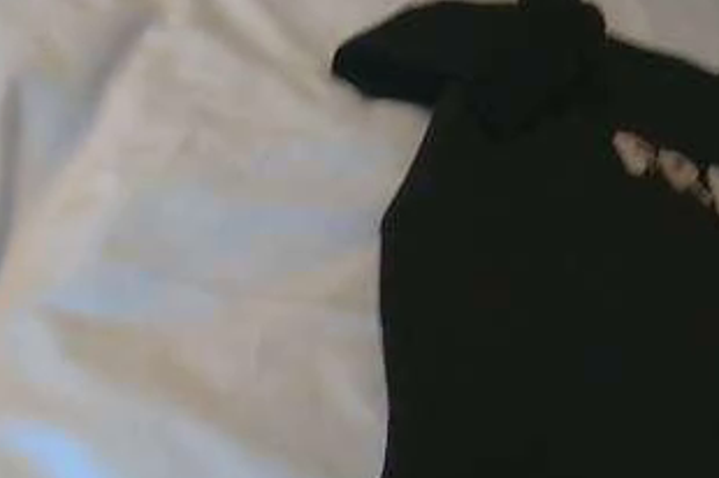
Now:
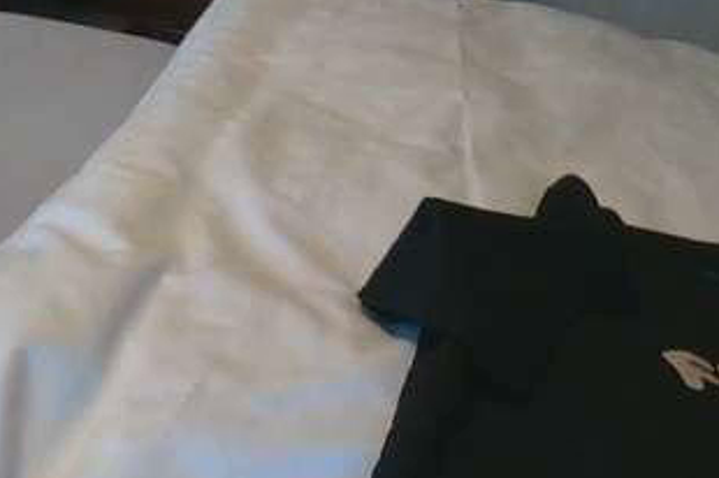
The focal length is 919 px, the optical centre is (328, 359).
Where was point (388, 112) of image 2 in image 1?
out of view
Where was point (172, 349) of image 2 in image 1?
[161, 99]
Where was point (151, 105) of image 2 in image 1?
out of view
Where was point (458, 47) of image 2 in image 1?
out of view
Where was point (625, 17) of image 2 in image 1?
out of view
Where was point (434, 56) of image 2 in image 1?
out of view
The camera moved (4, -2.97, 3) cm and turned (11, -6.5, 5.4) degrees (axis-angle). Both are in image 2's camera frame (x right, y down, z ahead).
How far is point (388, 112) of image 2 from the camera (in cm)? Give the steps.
Same point in image 1: out of view, so can't triangulate
Estimated depth ≈ 86.7 cm
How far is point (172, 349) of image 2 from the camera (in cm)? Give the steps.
Same point in image 1: (161, 99)
Lens distortion: small
Without the rotation = (161, 99) rotated by (-11, 6.5, -5.4) degrees = (256, 295)
Disparity in x = 256 − 172 = 84 px
Pixels from centre = 256 − 328 = -72 px
Depth = (focal length × move right − pixels from centre × move ahead) / disparity = (919 × 4 − (-72) × 3) / 84 = (3676 − (-216)) / 84 = 3892 / 84 = 46.3 cm
